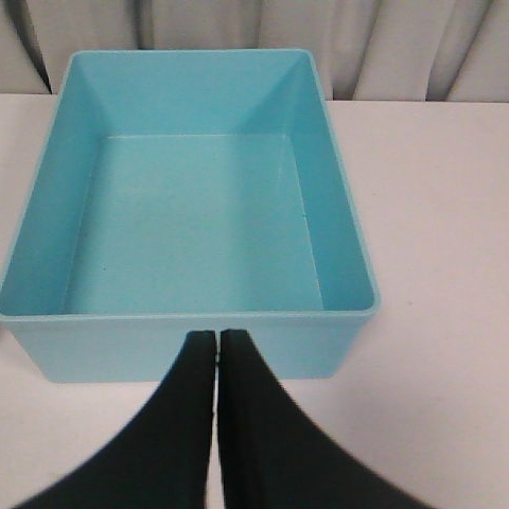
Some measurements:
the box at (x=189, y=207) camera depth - 0.51 metres
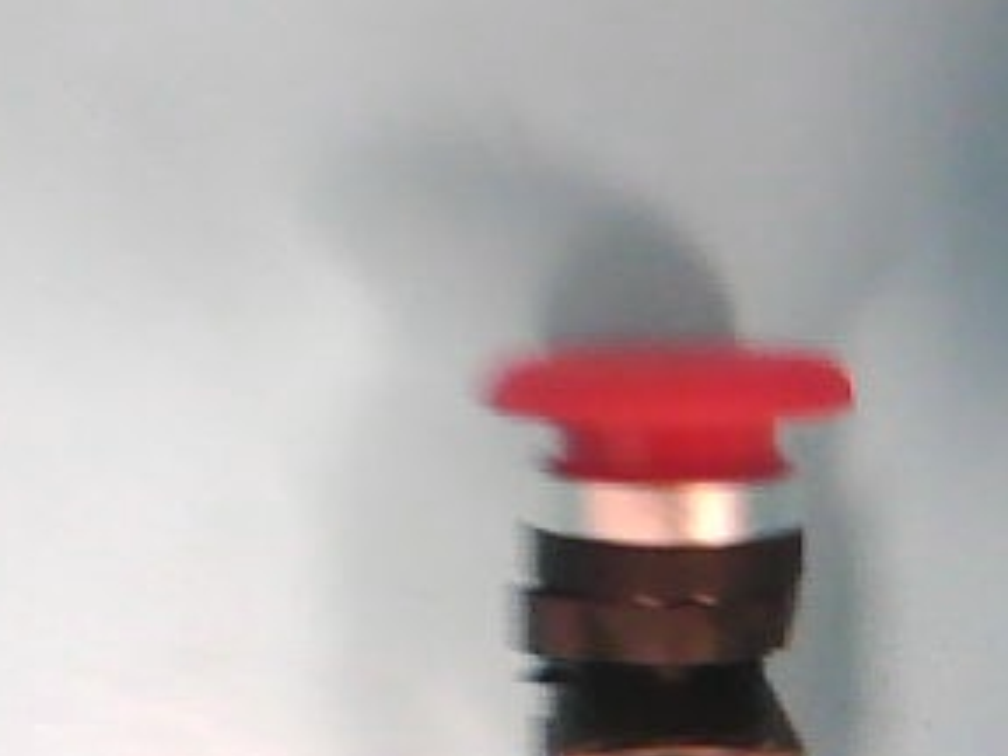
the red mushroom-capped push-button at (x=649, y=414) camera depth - 0.18 metres
